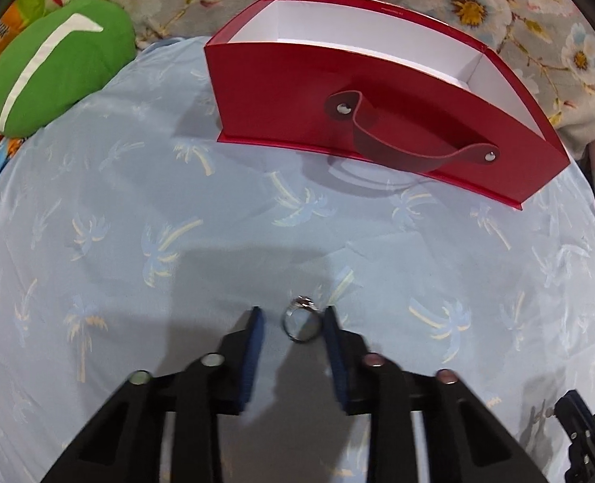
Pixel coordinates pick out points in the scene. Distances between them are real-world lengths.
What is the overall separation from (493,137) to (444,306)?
0.136m

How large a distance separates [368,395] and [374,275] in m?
0.089

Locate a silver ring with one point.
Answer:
[300, 324]

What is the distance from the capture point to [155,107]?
0.223m

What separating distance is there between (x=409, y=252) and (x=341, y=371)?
0.344 ft

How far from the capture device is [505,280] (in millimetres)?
150

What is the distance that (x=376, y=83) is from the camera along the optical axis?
0.131 metres

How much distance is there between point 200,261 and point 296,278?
5.9 centimetres

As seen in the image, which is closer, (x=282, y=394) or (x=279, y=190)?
(x=282, y=394)

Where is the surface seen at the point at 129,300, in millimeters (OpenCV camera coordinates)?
(-102, 35, 124)

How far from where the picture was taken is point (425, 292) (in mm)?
142

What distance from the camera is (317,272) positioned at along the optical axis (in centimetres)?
14.4

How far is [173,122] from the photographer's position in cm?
20.7

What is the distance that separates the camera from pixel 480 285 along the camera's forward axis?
14.7 cm

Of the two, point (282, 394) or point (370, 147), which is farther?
point (370, 147)

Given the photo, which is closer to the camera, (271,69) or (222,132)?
(271,69)

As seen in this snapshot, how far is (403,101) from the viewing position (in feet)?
0.450

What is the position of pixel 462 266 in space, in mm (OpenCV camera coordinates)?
(121, 18, 153)

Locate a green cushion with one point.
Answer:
(50, 59)

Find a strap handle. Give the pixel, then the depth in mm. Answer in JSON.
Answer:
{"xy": [400, 158], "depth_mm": 141}
